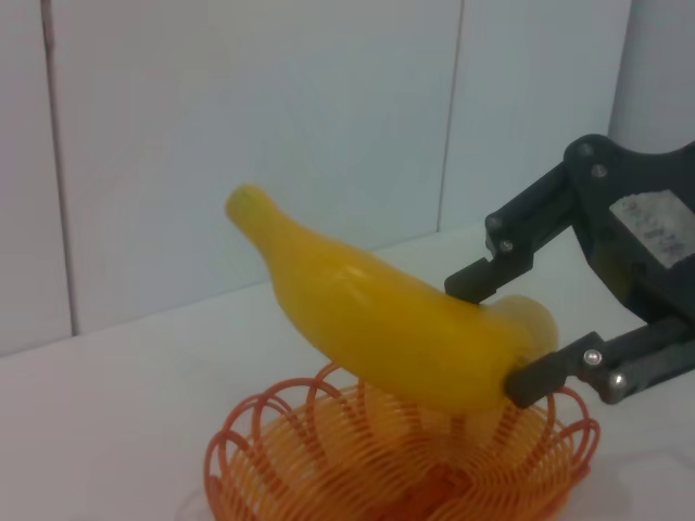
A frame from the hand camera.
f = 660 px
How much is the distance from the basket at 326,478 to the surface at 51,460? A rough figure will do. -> 14 centimeters or so.
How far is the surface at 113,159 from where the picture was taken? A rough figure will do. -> That's 41 centimeters.
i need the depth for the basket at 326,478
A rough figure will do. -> It's 29 centimeters away.
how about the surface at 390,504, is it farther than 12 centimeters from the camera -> yes
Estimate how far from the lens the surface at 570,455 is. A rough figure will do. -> About 28 centimeters.
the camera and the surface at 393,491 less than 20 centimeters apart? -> no
